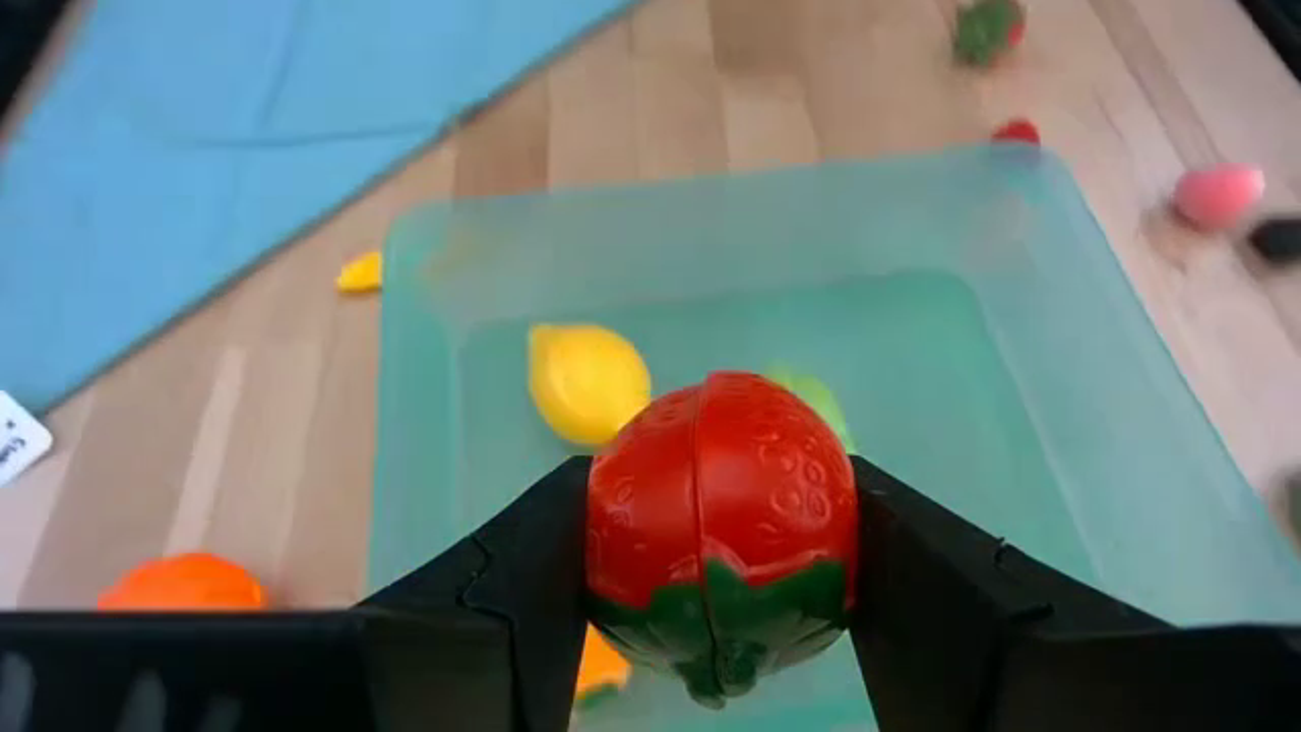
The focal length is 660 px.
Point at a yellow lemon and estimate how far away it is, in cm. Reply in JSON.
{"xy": [590, 377], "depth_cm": 23.6}
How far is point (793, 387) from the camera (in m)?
0.242
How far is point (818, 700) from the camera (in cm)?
22.1
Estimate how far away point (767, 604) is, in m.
0.081
